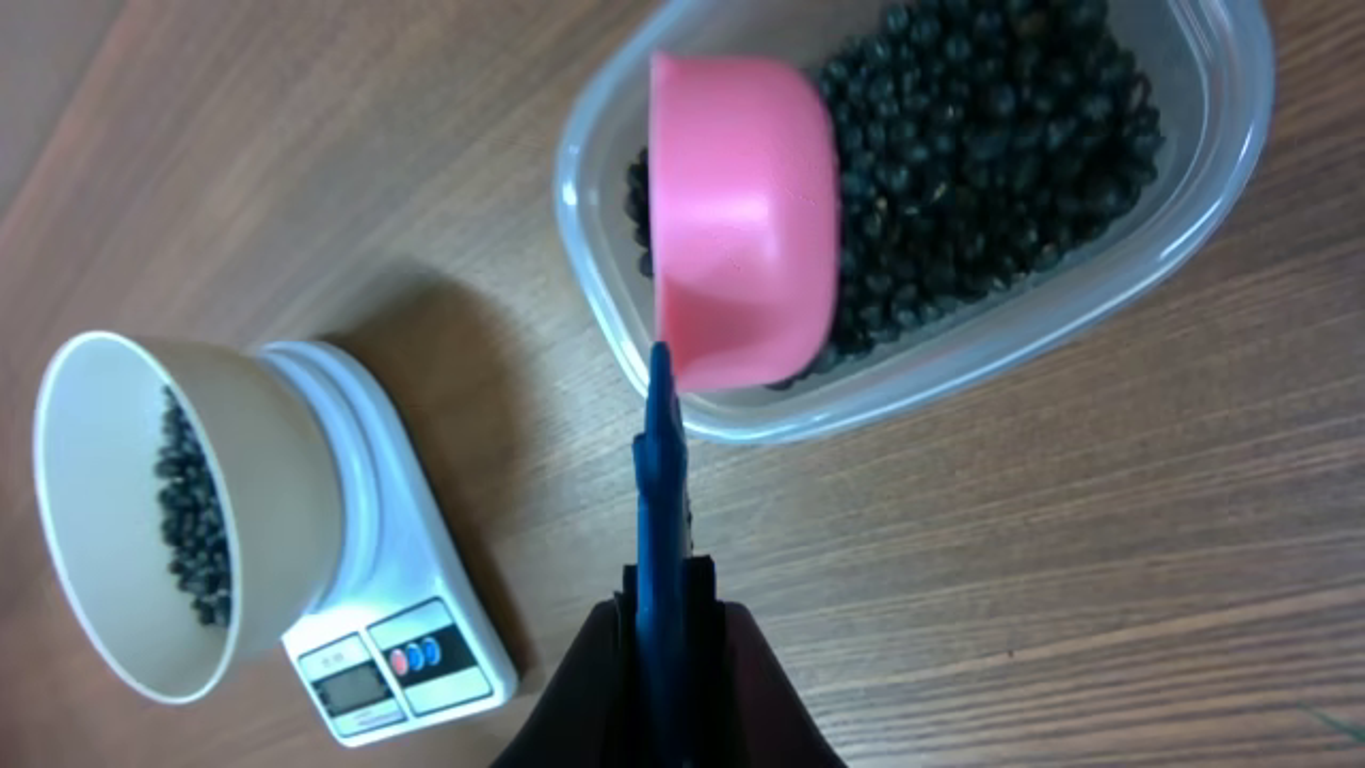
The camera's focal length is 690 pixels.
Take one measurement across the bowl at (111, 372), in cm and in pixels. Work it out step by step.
Physical size ~ 13.7 cm
Edge pixels: (135, 339), (242, 661)
Size in pixels = sqrt((242 - 135)**2 + (661 - 339)**2) = 339 px
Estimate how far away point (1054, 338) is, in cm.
15.5
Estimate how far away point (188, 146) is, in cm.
41.5
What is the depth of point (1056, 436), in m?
0.216
